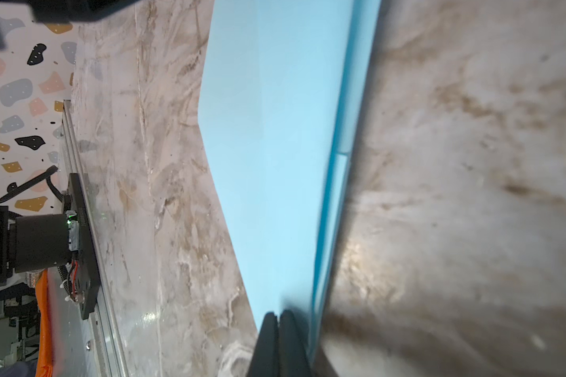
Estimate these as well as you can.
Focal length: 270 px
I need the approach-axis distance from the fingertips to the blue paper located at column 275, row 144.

Around 3.3 cm forward.

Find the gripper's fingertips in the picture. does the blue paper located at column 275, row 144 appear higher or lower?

In the picture, the blue paper located at column 275, row 144 appears higher than the gripper's fingertips.

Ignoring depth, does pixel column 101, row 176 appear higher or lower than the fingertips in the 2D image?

In the 2D image, pixel column 101, row 176 appears higher than the fingertips.

